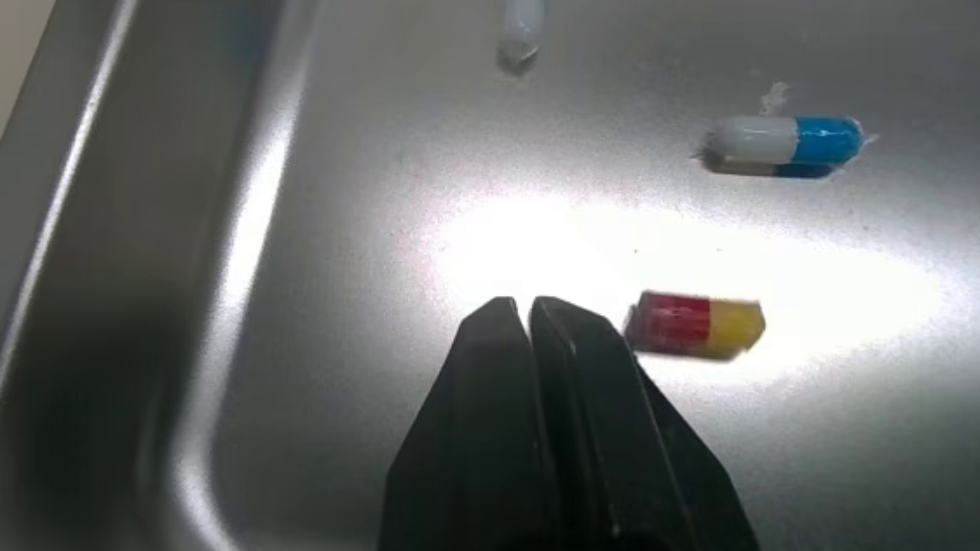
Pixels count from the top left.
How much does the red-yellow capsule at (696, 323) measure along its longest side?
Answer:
0.020 m.
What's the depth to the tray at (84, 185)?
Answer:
0.090 m.
